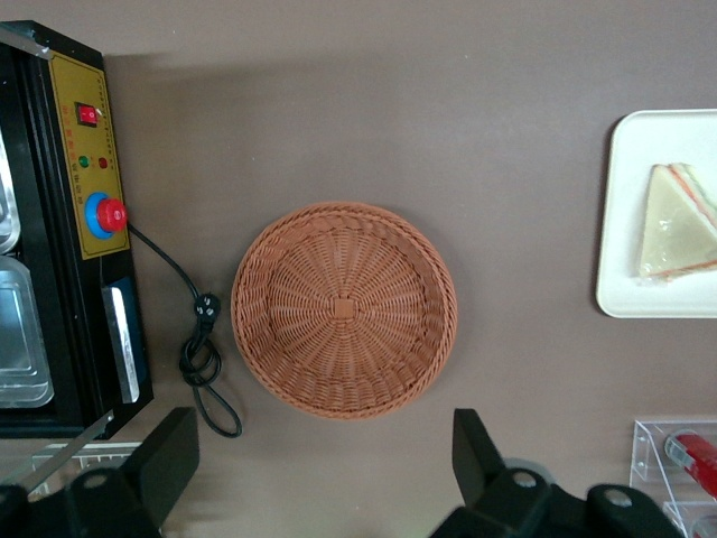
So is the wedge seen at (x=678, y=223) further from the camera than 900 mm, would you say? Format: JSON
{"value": false}
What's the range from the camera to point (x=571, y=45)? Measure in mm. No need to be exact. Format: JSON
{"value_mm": 526}
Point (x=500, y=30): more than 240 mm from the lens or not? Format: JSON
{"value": true}
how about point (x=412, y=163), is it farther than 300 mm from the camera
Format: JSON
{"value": true}
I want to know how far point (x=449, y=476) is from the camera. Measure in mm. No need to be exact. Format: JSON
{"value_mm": 661}
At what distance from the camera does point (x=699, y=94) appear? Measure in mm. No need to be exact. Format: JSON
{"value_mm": 528}
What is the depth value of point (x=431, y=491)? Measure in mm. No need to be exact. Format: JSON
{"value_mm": 668}
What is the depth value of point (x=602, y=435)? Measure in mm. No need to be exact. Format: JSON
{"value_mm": 630}
